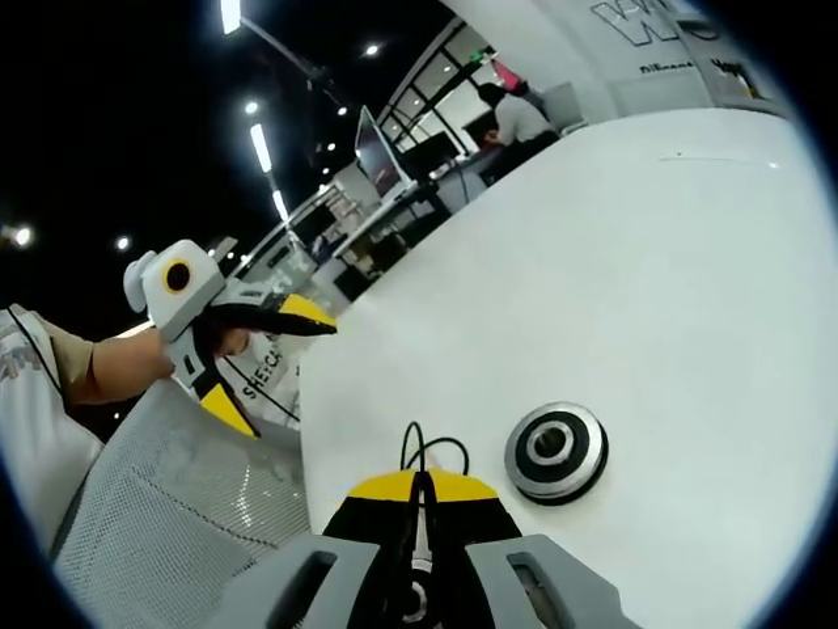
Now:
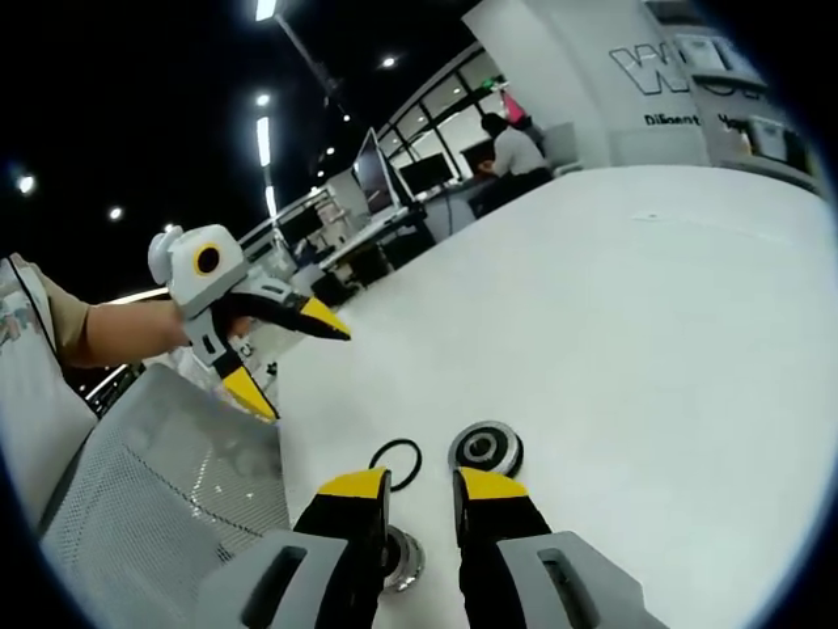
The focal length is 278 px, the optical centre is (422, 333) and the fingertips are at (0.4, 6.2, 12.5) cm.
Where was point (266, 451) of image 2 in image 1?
[288, 461]
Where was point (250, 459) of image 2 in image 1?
[270, 472]
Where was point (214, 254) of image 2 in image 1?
[183, 270]
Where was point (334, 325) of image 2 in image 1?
[317, 319]
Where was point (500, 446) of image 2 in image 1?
[579, 440]
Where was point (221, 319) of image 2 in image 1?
[206, 335]
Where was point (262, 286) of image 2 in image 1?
[241, 293]
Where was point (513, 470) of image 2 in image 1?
[597, 472]
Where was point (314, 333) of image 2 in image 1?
[298, 332]
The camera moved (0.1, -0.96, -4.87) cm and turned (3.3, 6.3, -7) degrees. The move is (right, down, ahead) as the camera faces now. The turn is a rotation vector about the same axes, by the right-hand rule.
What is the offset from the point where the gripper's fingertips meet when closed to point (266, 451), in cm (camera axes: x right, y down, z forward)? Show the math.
In image 1: (288, 461)
Lens distortion: too large to triangulate
Depth ≈ 27.3 cm
Right of the camera ≈ -18.6 cm
Down from the camera ≈ 14.1 cm
Offset = (right, down, depth) - fingertips = (-18.6, 14.1, 27.3) - (0.4, 6.2, 12.5) = (-19.0, 7.9, 14.8) cm
Between the fingers? no
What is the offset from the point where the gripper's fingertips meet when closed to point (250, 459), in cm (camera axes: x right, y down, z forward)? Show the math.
In image 1: (270, 472)
Lens distortion: too large to triangulate
Depth ≈ 24.5 cm
Right of the camera ≈ -19.2 cm
Down from the camera ≈ 14.1 cm
Offset = (right, down, depth) - fingertips = (-19.2, 14.1, 24.5) - (0.4, 6.2, 12.5) = (-19.6, 7.9, 12.0) cm
Between the fingers? no
